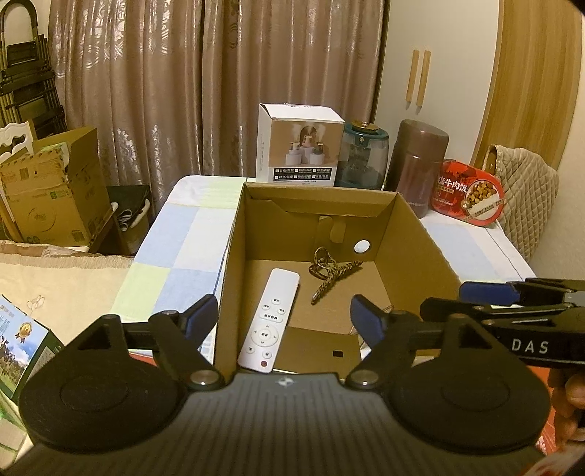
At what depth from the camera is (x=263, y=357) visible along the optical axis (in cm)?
27.2

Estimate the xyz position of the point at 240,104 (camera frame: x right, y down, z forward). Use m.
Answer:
(-0.220, -0.632, 1.238)

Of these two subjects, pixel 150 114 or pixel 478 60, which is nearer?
pixel 478 60

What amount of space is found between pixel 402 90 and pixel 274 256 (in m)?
0.985

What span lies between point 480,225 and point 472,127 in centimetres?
28.7

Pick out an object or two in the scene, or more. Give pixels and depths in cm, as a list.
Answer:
- brown flask [417,165]: 48.6 cm
- teal jar [364,157]: 49.0 cm
- open cardboard box [230,256]: 24.5 cm
- red food tin [468,198]: 53.5 cm
- white remote [269,317]: 31.1 cm
- white product carton [300,154]: 46.2 cm

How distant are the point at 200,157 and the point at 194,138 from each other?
0.393 ft

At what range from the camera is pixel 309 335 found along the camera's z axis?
0.976ft

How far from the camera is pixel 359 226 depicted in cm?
37.3

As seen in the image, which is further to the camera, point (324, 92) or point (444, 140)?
point (324, 92)

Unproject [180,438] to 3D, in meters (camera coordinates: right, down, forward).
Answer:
(-0.020, 0.040, 0.039)

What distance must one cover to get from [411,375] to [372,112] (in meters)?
1.468

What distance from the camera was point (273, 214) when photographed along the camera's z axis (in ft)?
1.191

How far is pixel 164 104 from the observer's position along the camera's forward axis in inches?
47.94

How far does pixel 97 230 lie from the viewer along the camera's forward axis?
35.74 inches

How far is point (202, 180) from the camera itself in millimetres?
604

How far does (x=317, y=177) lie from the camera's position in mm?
497

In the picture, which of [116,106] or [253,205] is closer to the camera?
[253,205]
